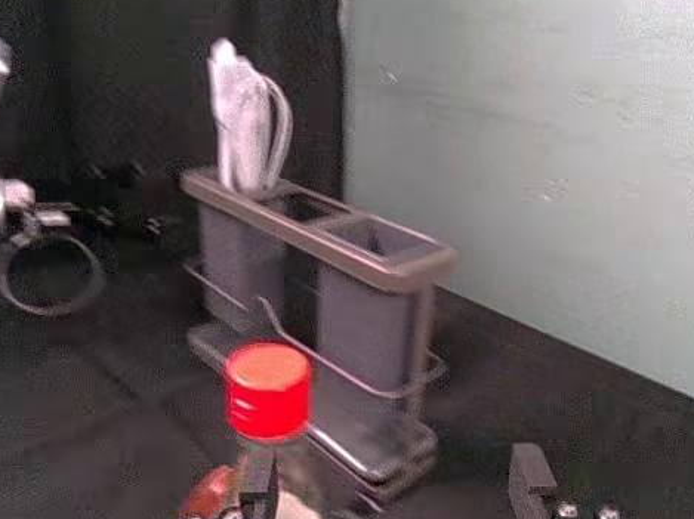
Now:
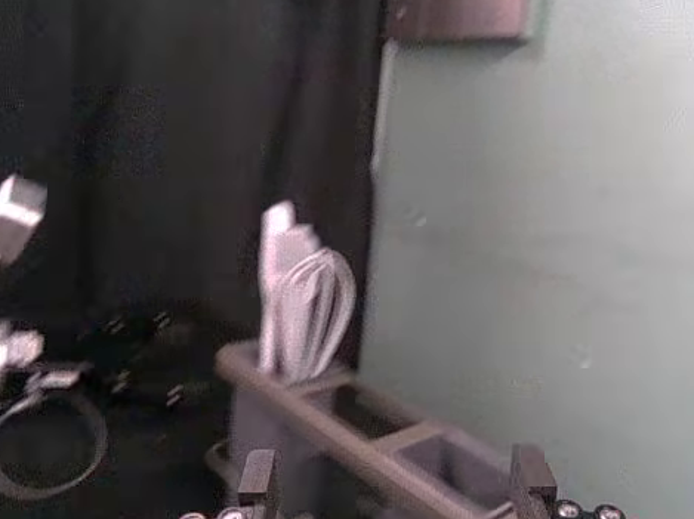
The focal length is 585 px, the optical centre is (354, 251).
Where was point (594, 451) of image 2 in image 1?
[552, 276]
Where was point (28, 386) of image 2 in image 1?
[27, 225]
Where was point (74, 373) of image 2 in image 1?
[65, 212]
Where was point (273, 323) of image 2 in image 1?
[226, 146]
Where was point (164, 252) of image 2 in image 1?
[144, 123]
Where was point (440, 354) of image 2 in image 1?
[414, 203]
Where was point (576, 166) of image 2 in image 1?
[531, 3]
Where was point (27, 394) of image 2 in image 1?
[27, 231]
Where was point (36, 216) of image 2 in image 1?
[2, 61]
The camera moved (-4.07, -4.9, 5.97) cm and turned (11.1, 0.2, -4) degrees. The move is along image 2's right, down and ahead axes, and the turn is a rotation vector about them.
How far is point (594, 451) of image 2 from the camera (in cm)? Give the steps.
In image 1: (552, 276)
Lens distortion: small
With the camera's turn undone = (552, 276) rotated by (-11.1, -0.2, 4) degrees = (549, 406)
Disparity in x = 549 - 594 = -45 px
Pixels from centre = 549 - 354 = 195 px
Depth = (focal length * move right - pixels from centre * move ahead) / disparity = (585 * (-4.07) - 195 * 5.97) / (-45) = (-2380.95 - 1164.15) / (-45) = -3545.1 / (-45) = 78.8 cm
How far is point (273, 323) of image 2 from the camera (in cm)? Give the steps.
In image 1: (226, 146)
Lens distortion: small
With the camera's turn undone = (226, 146) rotated by (-11.1, -0.2, 4) degrees = (230, 252)
Disparity in y = 252 - 323 = -71 px
Pixels from centre = 252 - 251 = 1 px
Depth = (focal length * move down - pixels from centre * move ahead) / disparity = (585 * (-4.9) - 1 * 5.97) / (-71) = (-2866.5 - 5.97) / (-71) = -2872.47 / (-71) = 40.5 cm
